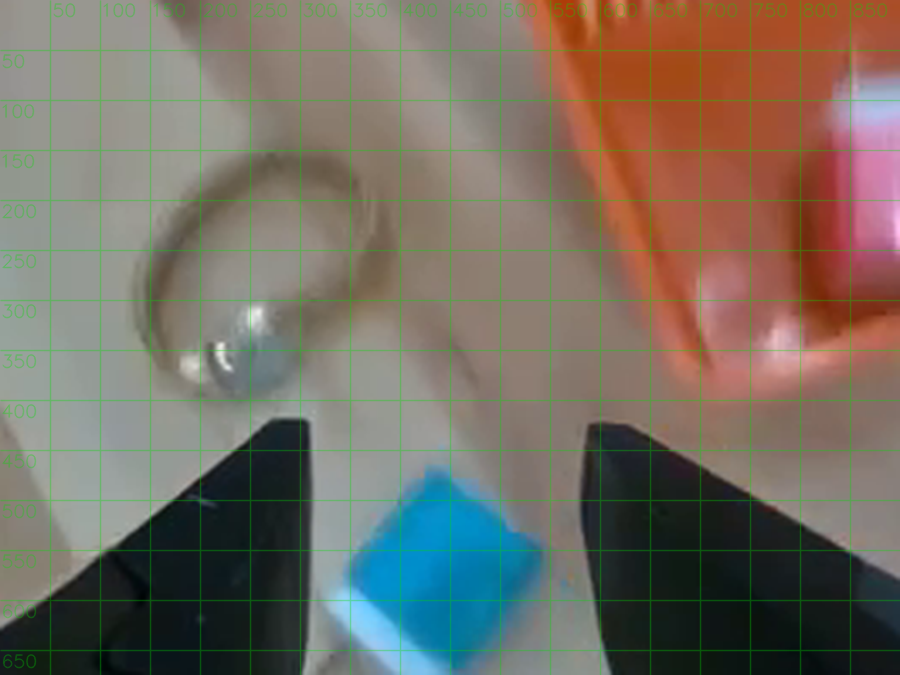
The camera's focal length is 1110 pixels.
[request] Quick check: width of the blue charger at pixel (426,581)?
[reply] around 3.0 cm
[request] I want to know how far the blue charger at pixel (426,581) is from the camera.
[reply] around 20.2 cm
